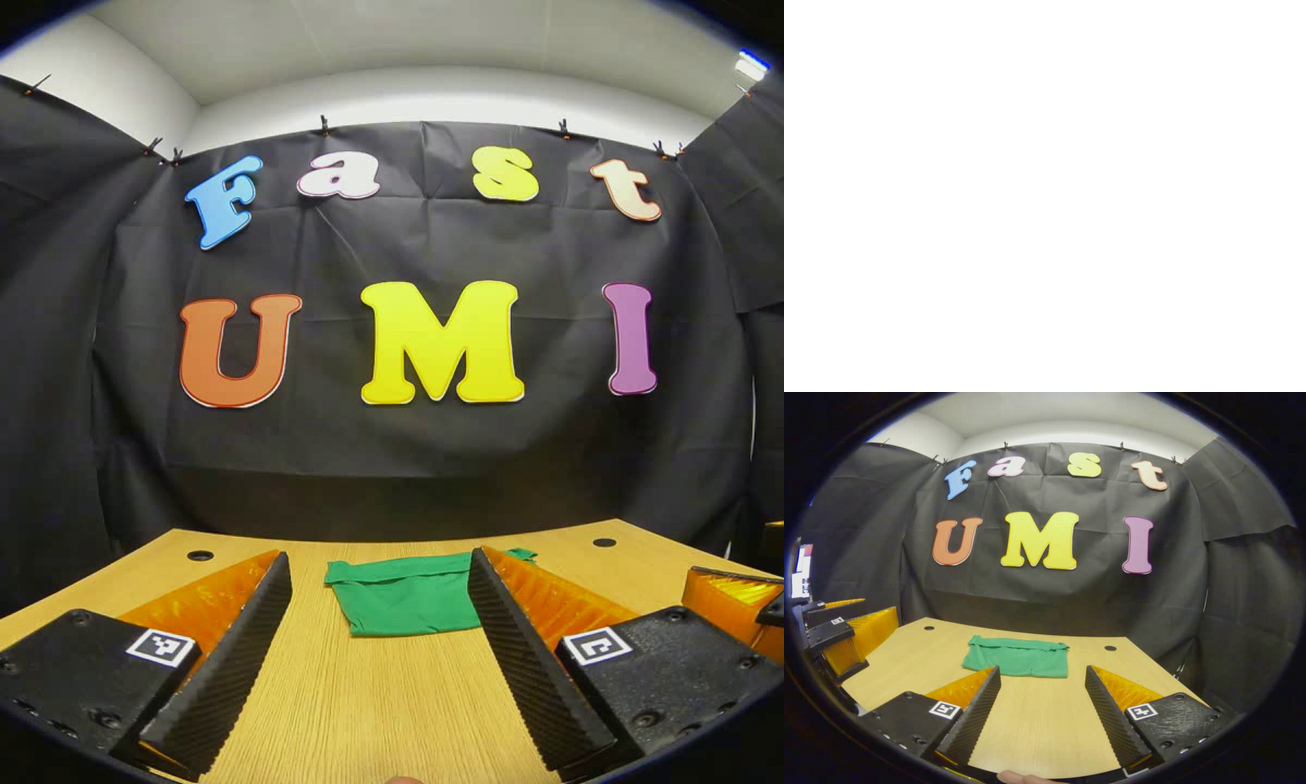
Question: please estimate depth for the spot at (x=1039, y=563)
Answer: roughly 77 cm

Question: Which is farther out, the wooden table at pixel (x=1044, y=719) or the green shirt at pixel (x=1017, y=657)?
Answer: the green shirt

Question: Estimate depth: the spot at (x=1163, y=566).
Answer: roughly 69 cm

Question: Estimate how far from the lens the spot at (x=1119, y=604) is.
Answer: roughly 75 cm

Question: Is the spot at (x=1081, y=583) nearer than 180 cm to the camera or not? Return a boolean.
Answer: true

